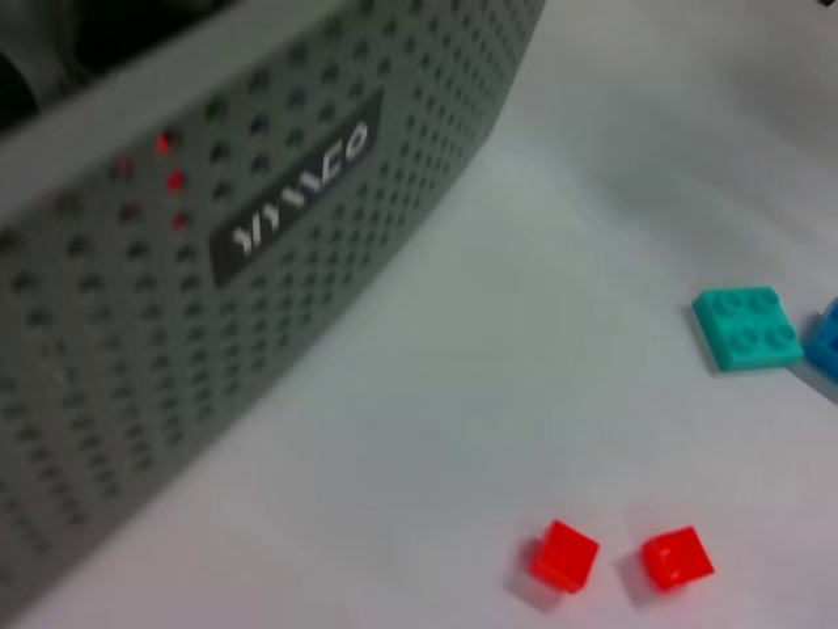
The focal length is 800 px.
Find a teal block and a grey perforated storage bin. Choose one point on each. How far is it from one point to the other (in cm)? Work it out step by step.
Teal block: pixel (749, 333), depth ≈ 30.6 cm
Grey perforated storage bin: pixel (199, 210), depth ≈ 15.2 cm
Difference in the image plane ≈ 17.1 cm
Depth difference = 30.6 - 15.2 = 15.4 cm
Total distance = √(difference in the image plane² + depth difference²) = √(17.1² + 15.4²) = 23.0 cm
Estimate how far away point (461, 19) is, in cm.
20.7
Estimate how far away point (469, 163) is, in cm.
31.5
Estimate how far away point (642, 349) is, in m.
0.31
